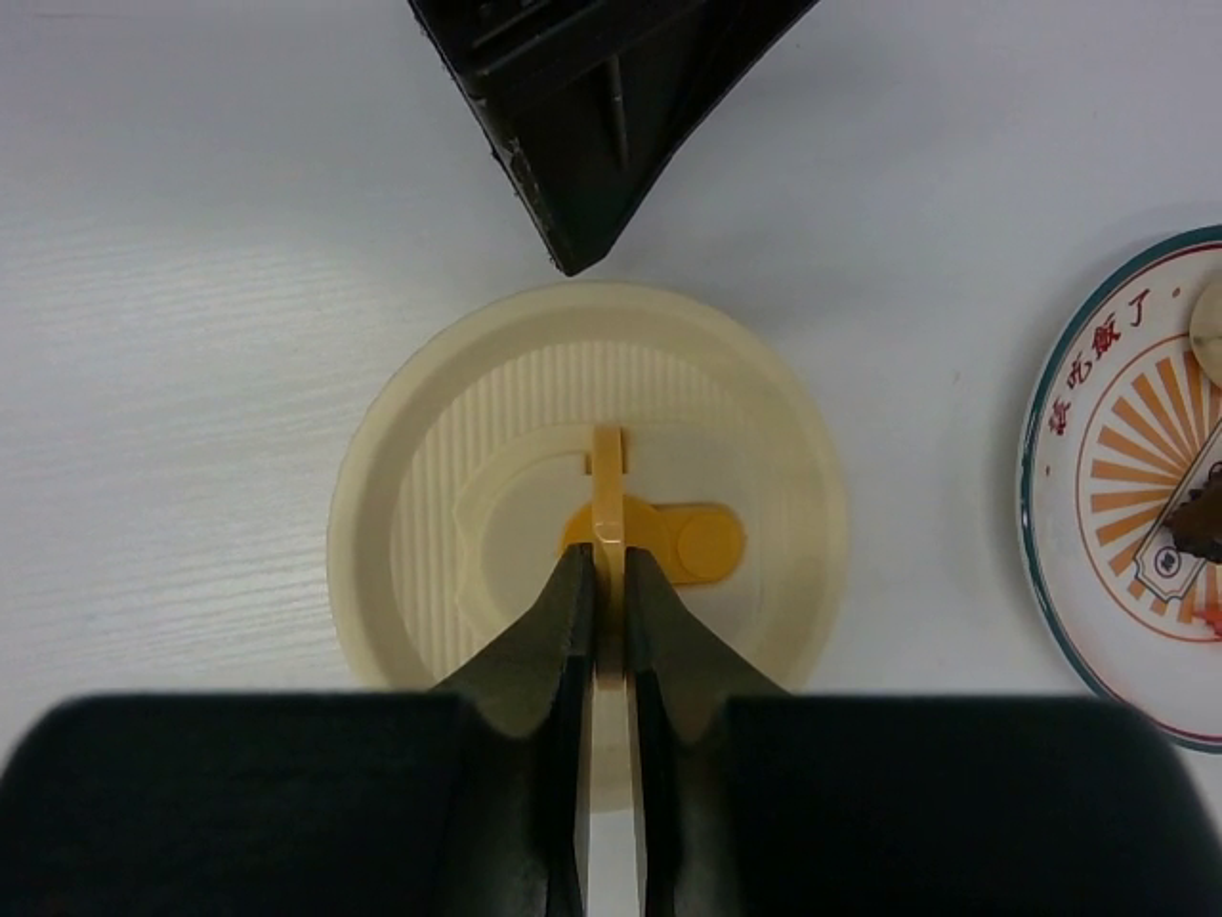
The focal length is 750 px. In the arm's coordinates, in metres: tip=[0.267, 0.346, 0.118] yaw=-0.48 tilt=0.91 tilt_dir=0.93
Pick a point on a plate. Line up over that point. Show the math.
Plate: pixel (1121, 434)
Going straight down, the gripper lands at: (551, 533)
Offset right in the image ≈ 0.221 m
Offset up in the image ≈ 0.034 m
Image right, in the arm's axes = (cos(yaw), sin(yaw)) = (cos(-0.48), sin(-0.48)) = (0.887, -0.462)
Image up, in the arm's axes = (-sin(yaw), cos(yaw)) = (0.462, 0.887)
Move = offset right * image right + offset up * image up = 0.221 * (0.887, -0.462) + 0.034 * (0.462, 0.887) = (0.212, -0.072) m
Target = tip + move = (0.267, 0.346) + (0.212, -0.072) = (0.479, 0.274) m
Length of the move = sqrt(0.212^2 + (-0.072)^2) = 0.224 m
Lined up before the move (within 0.02 m)? 0.224 >= 0.02, so no
